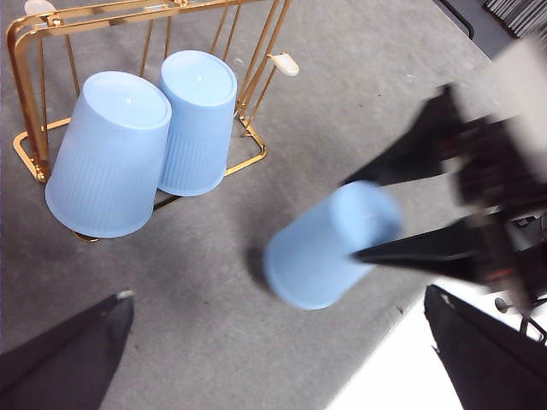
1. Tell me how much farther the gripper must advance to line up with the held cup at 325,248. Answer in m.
~0.150m
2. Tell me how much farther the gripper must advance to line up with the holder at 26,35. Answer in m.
~0.136m
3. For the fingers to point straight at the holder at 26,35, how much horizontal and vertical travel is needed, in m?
0.145m to the left, 0.084m up
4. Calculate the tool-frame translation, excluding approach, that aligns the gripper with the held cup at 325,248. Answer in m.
0.032m to the right, 0.058m down
